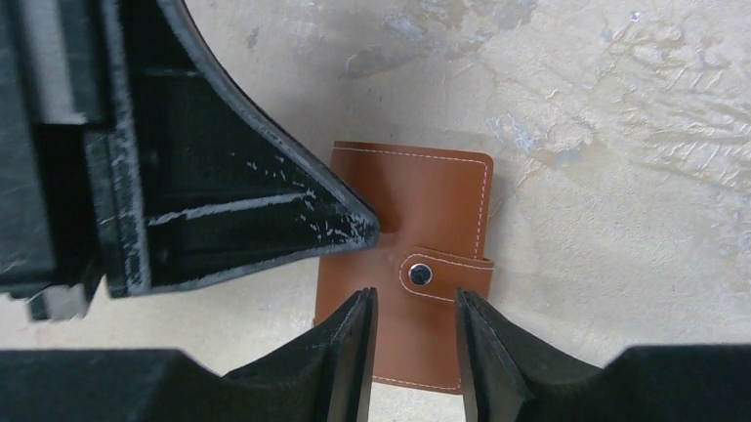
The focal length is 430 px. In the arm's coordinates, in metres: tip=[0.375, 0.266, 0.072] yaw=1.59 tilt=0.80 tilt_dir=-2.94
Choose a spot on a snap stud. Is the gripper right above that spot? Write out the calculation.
Snap stud: at (420, 274)
Where the gripper would land: (430, 270)
Gap right in the picture ≈ -0.004 m
Gap up in the picture ≈ -0.002 m
Picture right, in the arm's axes = (cos(yaw), sin(yaw)) = (cos(1.59), sin(1.59)) = (-0.019, 1.000)
Picture up, in the arm's axes = (-sin(yaw), cos(yaw)) = (-1.000, -0.019)
Move = gap right × picture right + gap up × picture up = -0.004 × (-0.019, 1.000) + (-0.002) × (-1.000, -0.019) = (0.002, -0.004) m
New position = tip + move = (0.375, 0.266) + (0.002, -0.004) = (0.377, 0.262) m
Distance to move = √(0.002² + (-0.004)²) = 0.004 m
Lined up (within 0.02 m)? 0.004 < 0.02, so yes
